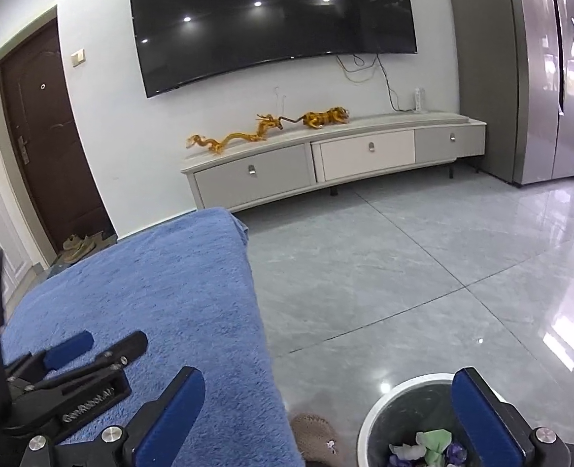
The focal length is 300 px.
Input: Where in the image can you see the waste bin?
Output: (430, 446)
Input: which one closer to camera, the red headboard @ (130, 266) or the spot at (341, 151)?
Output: not visible
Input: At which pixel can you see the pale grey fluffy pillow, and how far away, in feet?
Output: not in view
